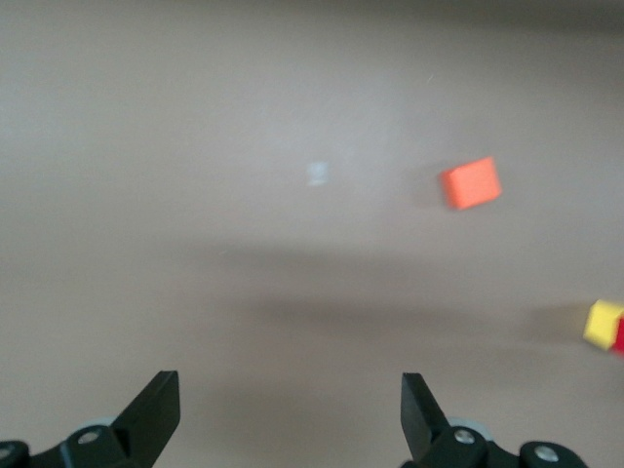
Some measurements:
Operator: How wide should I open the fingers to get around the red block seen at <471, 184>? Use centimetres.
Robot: 6.6 centimetres.
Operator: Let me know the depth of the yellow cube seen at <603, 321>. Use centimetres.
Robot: 51.0 centimetres.
